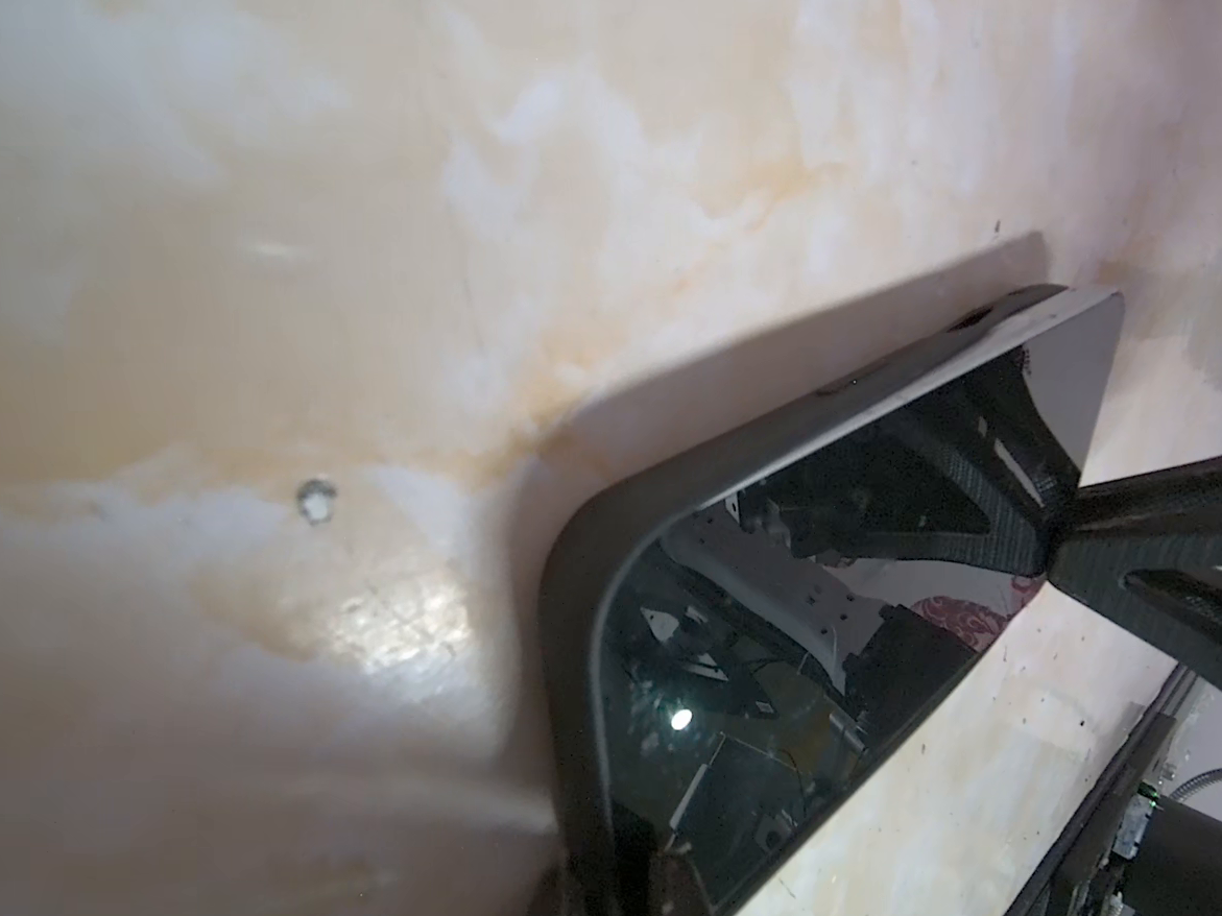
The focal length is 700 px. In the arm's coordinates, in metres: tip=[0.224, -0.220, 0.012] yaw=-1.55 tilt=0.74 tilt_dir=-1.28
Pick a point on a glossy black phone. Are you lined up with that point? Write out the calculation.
Glossy black phone: pixel (789, 693)
Going straight down, the gripper lands at: (604, 913)
Error right in the picture ≈ 0.034 m
Error up in the picture ≈ 0.019 m
Picture right, in the arm's axes = (cos(yaw), sin(yaw)) = (cos(-1.55), sin(-1.55)) = (0.021, -1.000)
Picture up, in the arm's axes = (-sin(yaw), cos(yaw)) = (1.000, 0.021)
Move = error right × picture right + error up × picture up = 0.034 × (0.021, -1.000) + 0.019 × (1.000, 0.021) = (0.020, -0.034) m
Target = tip + move = (0.224, -0.220) + (0.020, -0.034) = (0.244, -0.254) m
Distance to move = √(0.020² + (-0.034)²) = 0.039 m
Lined up (within 0.02 m)? 0.039 ≥ 0.02, so no
